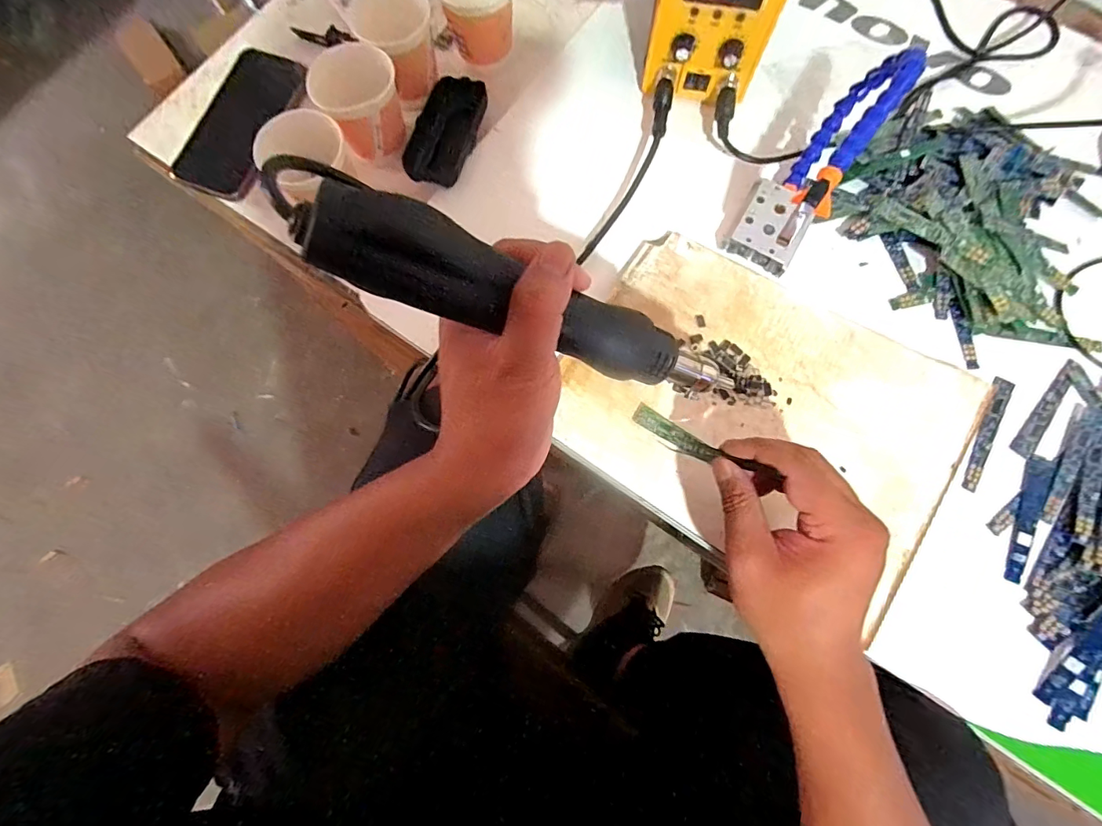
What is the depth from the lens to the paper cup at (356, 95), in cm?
41.9
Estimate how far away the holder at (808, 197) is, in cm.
37.6
